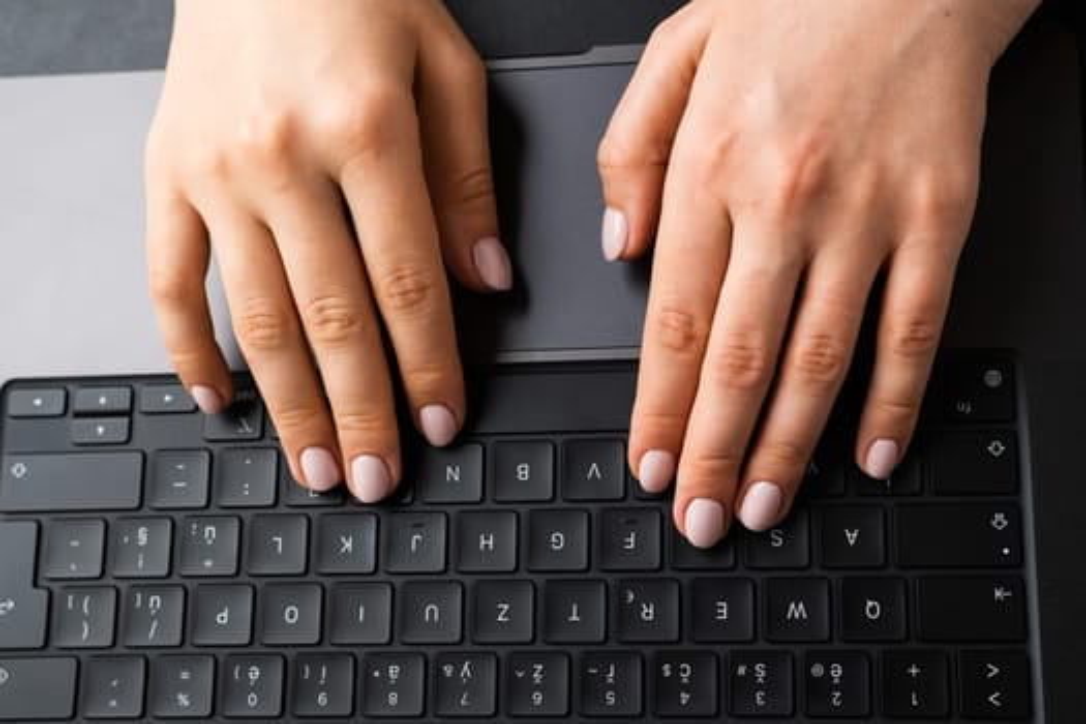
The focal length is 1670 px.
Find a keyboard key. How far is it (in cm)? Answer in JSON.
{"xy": [958, 534], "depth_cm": 42.5}
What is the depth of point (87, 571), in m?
0.44
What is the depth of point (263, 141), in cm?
42.7
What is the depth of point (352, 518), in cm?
44.0
